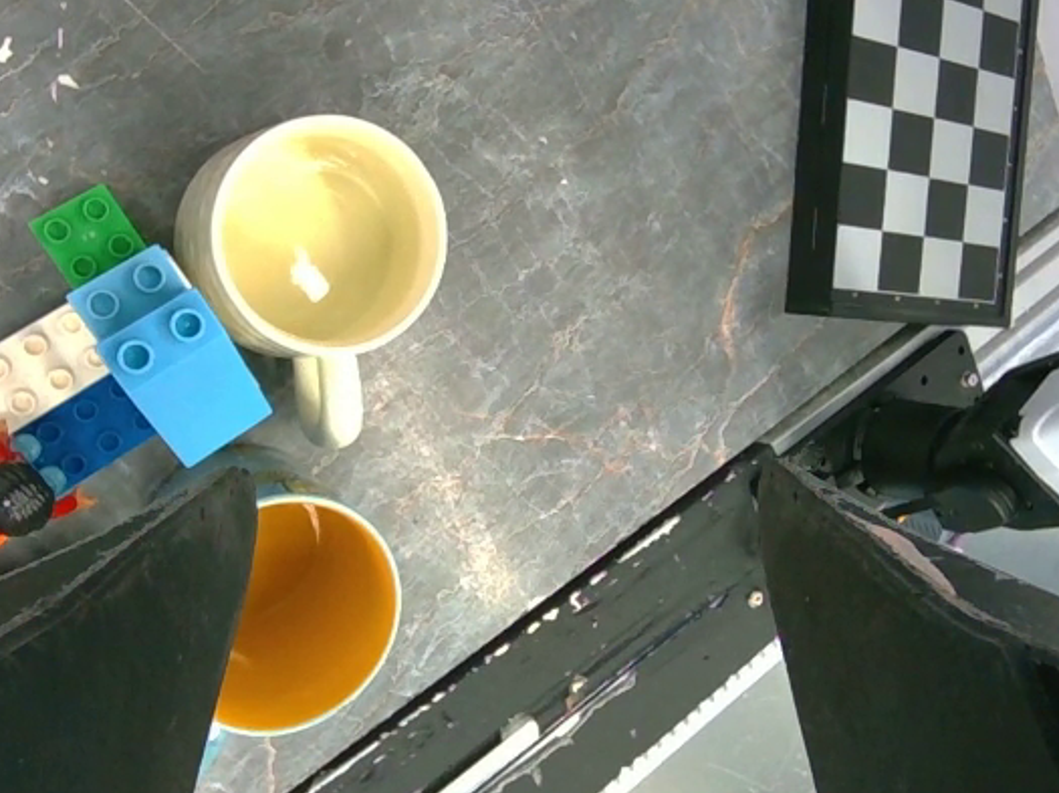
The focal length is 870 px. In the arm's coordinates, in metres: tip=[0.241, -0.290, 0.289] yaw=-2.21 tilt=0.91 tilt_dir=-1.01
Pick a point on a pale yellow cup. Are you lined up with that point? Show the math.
Pale yellow cup: pixel (313, 214)
Going straight down, the gripper lands at: (251, 388)
Offset right in the image ≈ 0.028 m
Offset up in the image ≈ 0.079 m
Image right, in the arm's axes = (cos(yaw), sin(yaw)) = (cos(-2.21), sin(-2.21)) = (-0.597, -0.803)
Image up, in the arm's axes = (-sin(yaw), cos(yaw)) = (0.803, -0.597)
Move = offset right * image right + offset up * image up = 0.028 * (-0.597, -0.803) + 0.079 * (0.803, -0.597) = (0.047, -0.070) m
Goal = tip + move = (0.241, -0.290) + (0.047, -0.070) = (0.288, -0.360) m
Distance to move = sqrt(0.047^2 + (-0.070)^2) = 0.084 m
Lined up (within 0.02 m)? 0.084 >= 0.02, so no
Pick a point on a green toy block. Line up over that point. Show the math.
Green toy block: pixel (87, 235)
Going straight down, the gripper lands at: (251, 388)
Offset right in the image ≈ -0.066 m
Offset up in the image ≈ 0.063 m
Image right, in the arm's axes = (cos(yaw), sin(yaw)) = (cos(-2.21), sin(-2.21)) = (-0.597, -0.803)
Image up, in the arm's axes = (-sin(yaw), cos(yaw)) = (0.803, -0.597)
Move = offset right * image right + offset up * image up = -0.066 * (-0.597, -0.803) + 0.063 * (0.803, -0.597) = (0.090, 0.015) m
Goal = tip + move = (0.241, -0.290) + (0.090, 0.015) = (0.331, -0.275) m
Distance to move = sqrt(0.090^2 + 0.015^2) = 0.091 m
Already lined up (within 0.02 m)? 0.091 >= 0.02, so no
